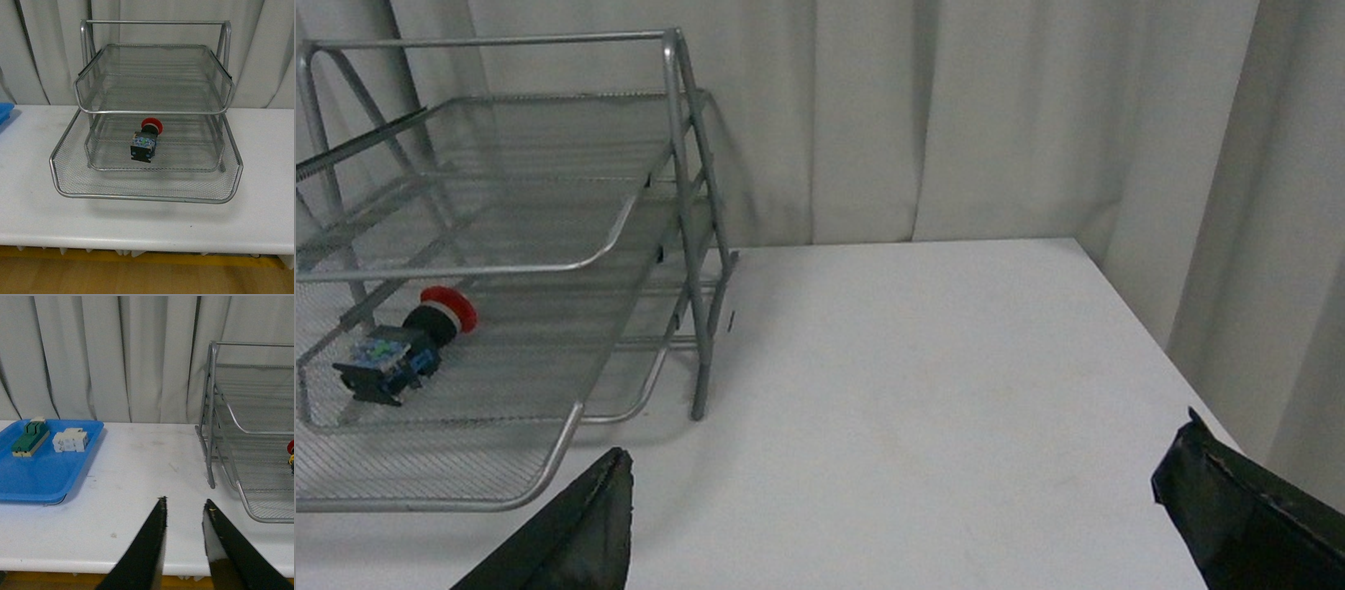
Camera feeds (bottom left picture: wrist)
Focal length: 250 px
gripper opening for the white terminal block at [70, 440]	3.2 in
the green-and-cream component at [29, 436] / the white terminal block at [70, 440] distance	4.6 in
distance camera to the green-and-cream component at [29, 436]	24.3 in
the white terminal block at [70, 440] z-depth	23.3 in
